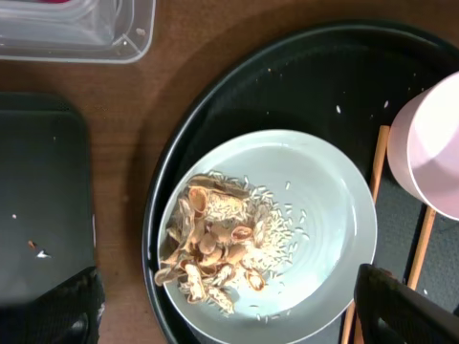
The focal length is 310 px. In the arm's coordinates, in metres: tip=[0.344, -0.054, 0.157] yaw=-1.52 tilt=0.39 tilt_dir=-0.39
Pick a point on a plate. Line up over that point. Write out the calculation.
Plate: at (281, 158)
Spot straight below the gripper: (197, 194)
Error right in the image ~ 0.070 m
Error up in the image ~ 0.029 m
Image right, in the arm's axes = (cos(yaw), sin(yaw)) = (cos(-1.52), sin(-1.52)) = (0.051, -0.999)
Image up, in the arm's axes = (-sin(yaw), cos(yaw)) = (0.999, 0.051)
Move = error right * image right + error up * image up = 0.070 * (0.051, -0.999) + 0.029 * (0.999, 0.051) = (0.033, -0.068) m
New position = tip + move = (0.344, -0.054) + (0.033, -0.068) = (0.377, -0.122) m
Distance to move = sqrt(0.033**2 + (-0.068)**2) = 0.076 m
Lined up before moving (within 0.02 m)? 0.076 >= 0.02, so no
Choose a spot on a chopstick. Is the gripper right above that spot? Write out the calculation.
Chopstick: at (382, 133)
Spot straight below the gripper: (197, 194)
Error right in the image ~ 0.165 m
Error up in the image ~ 0.051 m
Image right, in the arm's axes = (cos(yaw), sin(yaw)) = (cos(-1.52), sin(-1.52)) = (0.051, -0.999)
Image up, in the arm's axes = (-sin(yaw), cos(yaw)) = (0.999, 0.051)
Move = error right * image right + error up * image up = 0.165 * (0.051, -0.999) + 0.051 * (0.999, 0.051) = (0.059, -0.162) m
New position = tip + move = (0.344, -0.054) + (0.059, -0.162) = (0.403, -0.216) m
Distance to move = sqrt(0.059**2 + (-0.162)**2) = 0.172 m
Lined up (within 0.02 m)? 0.172 >= 0.02, so no
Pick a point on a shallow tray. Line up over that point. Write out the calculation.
Shallow tray: at (325, 85)
Spot straight below the gripper: (197, 194)
Error right in the image ~ 0.109 m
Error up in the image ~ 0.090 m
Image right, in the arm's axes = (cos(yaw), sin(yaw)) = (cos(-1.52), sin(-1.52)) = (0.051, -0.999)
Image up, in the arm's axes = (-sin(yaw), cos(yaw)) = (0.999, 0.051)
Move = error right * image right + error up * image up = 0.109 * (0.051, -0.999) + 0.090 * (0.999, 0.051) = (0.095, -0.104) m
New position = tip + move = (0.344, -0.054) + (0.095, -0.104) = (0.439, -0.158) m
Distance to move = sqrt(0.095**2 + (-0.104)**2) = 0.141 m
Lined up before moving (within 0.02 m)? 0.141 >= 0.02, so no
